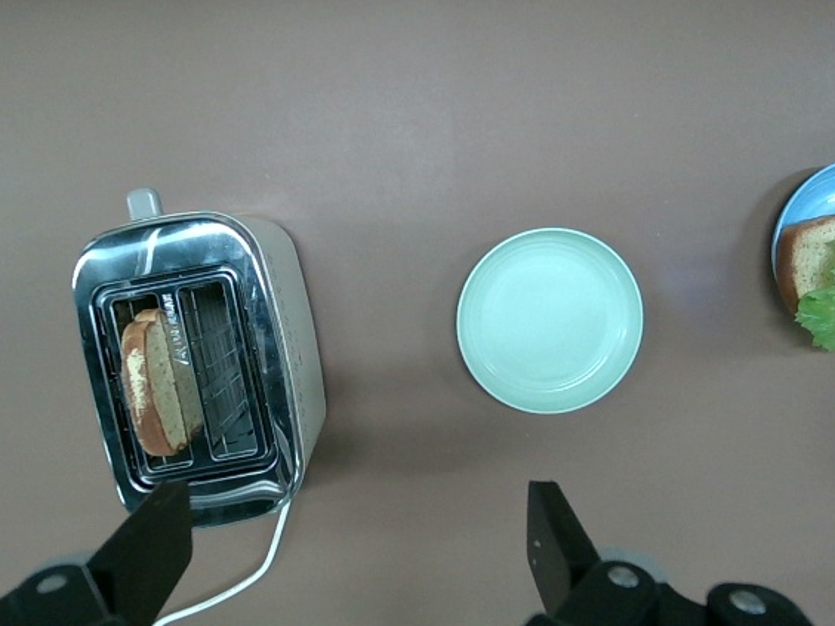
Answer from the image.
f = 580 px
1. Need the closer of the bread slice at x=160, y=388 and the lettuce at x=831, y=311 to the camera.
The bread slice
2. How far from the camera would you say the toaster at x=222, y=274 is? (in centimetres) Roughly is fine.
~44 cm
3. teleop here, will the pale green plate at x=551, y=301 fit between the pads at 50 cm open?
Yes
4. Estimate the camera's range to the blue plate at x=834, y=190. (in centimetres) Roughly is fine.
~61 cm
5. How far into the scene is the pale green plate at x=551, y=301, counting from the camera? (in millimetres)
~618 mm
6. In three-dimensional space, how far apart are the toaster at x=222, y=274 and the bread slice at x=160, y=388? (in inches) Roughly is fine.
~4 in
